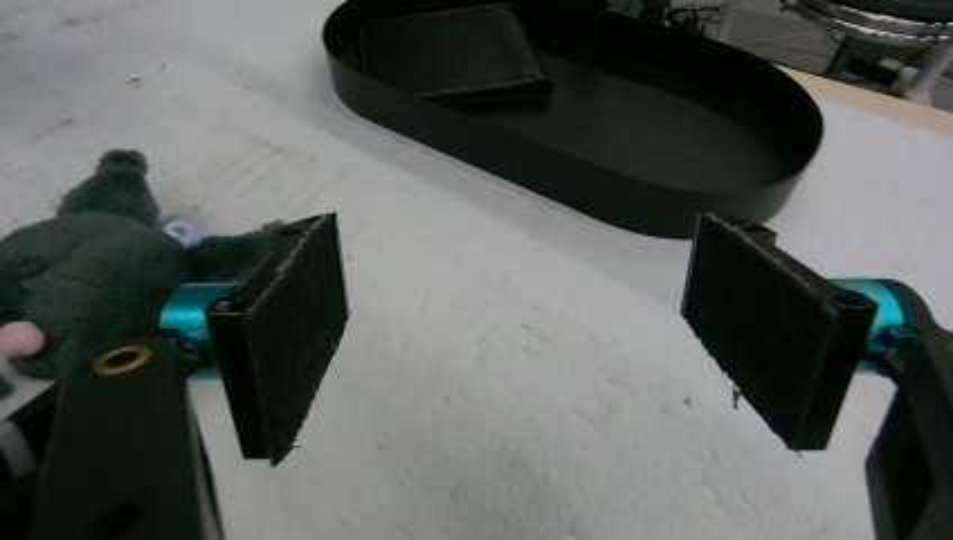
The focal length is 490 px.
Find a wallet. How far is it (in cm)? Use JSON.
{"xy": [455, 55], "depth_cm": 30.6}
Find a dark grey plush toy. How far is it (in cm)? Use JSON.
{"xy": [84, 262], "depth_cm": 14.2}
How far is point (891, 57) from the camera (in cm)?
152.6
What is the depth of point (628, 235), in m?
0.23
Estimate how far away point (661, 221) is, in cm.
22.1
